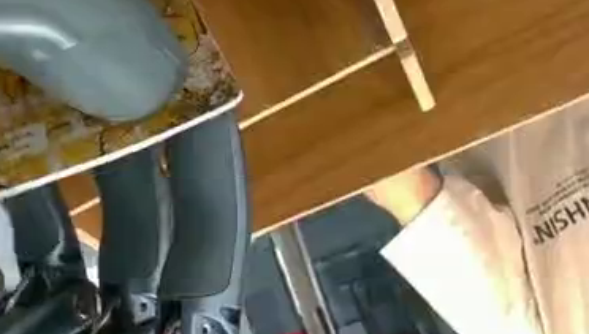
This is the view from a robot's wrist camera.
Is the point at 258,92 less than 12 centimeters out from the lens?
Nope

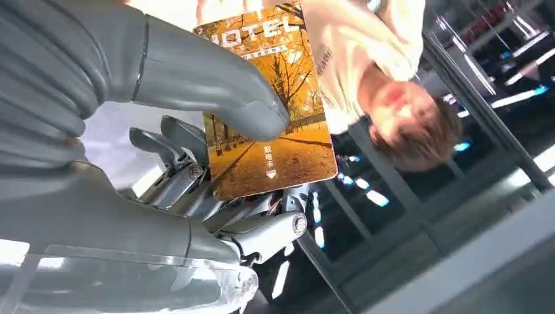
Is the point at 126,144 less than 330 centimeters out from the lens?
Yep

